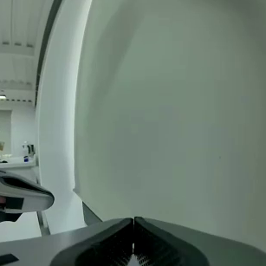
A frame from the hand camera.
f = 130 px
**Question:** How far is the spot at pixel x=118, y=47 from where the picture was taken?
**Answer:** 36.5 cm

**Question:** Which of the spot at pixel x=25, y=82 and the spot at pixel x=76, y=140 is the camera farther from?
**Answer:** the spot at pixel x=25, y=82

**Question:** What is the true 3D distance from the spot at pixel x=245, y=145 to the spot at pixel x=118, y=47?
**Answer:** 39.9 cm

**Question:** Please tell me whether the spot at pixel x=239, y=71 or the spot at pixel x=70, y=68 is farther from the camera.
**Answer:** the spot at pixel x=70, y=68

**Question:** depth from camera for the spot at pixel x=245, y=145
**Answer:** 13.1 cm

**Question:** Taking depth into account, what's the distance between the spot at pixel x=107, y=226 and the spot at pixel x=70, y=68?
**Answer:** 76.8 cm

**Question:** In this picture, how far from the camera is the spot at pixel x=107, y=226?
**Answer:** 8.1 cm

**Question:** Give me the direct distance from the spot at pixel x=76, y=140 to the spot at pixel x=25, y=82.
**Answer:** 365.0 cm

